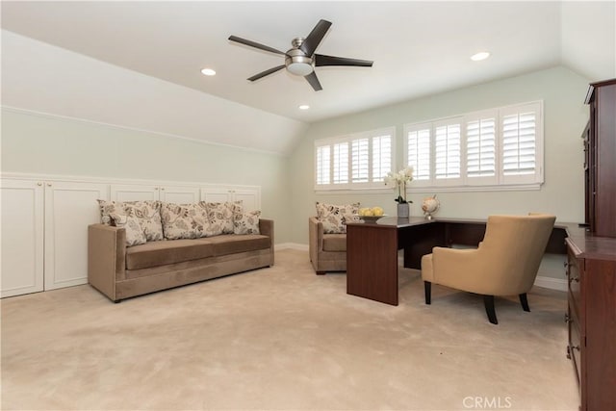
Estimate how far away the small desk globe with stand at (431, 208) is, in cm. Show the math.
Edge pixels: (424, 198), (433, 217)
Real span ≈ 28.1 cm
Apparent span = √((433 - 424)² + (217 - 198)²) = 21 px
Focal length ≈ 290 px
Depth = focal length · real span / apparent span = 290 · 28.1 / 21 = 388.0 cm
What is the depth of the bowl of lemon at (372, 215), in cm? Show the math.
Edge pixels: (358, 214), (384, 212)
Real span ≈ 27.4 cm
Apparent span = √((384 - 358)² + (214 - 212)²) = 26 px
Depth = focal length · real span / apparent span = 290 · 27.4 / 26 = 305.6 cm
